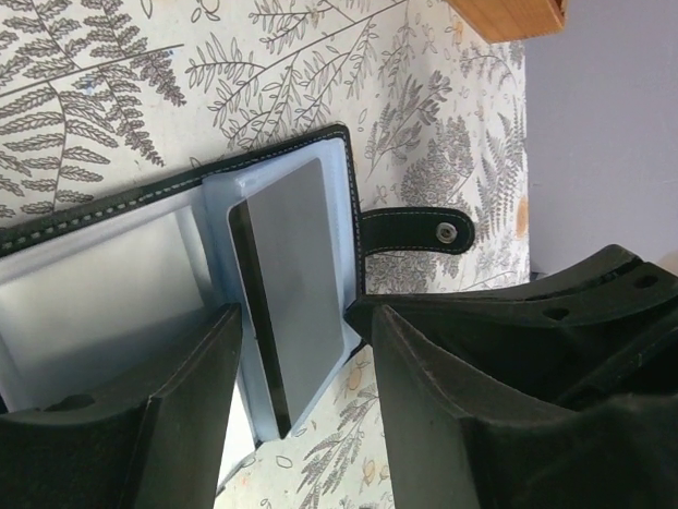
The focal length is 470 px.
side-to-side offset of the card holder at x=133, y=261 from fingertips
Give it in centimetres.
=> left 4.5
